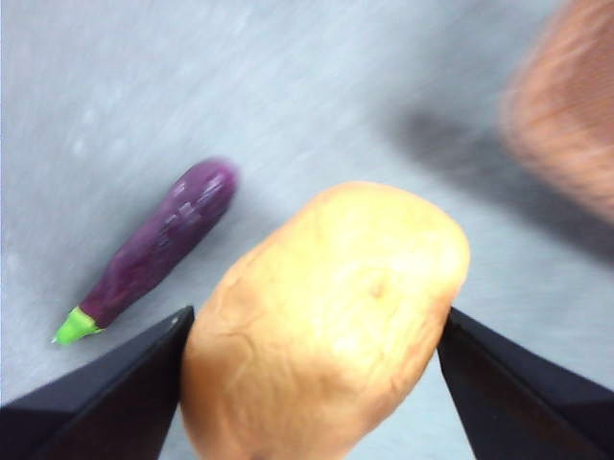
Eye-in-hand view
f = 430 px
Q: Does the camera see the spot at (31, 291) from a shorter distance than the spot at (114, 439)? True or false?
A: false
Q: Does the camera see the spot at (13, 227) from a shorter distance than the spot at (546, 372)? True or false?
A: false
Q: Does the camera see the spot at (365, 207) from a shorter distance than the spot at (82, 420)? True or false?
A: false
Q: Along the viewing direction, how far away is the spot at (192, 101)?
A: I'd say 38.4 cm.
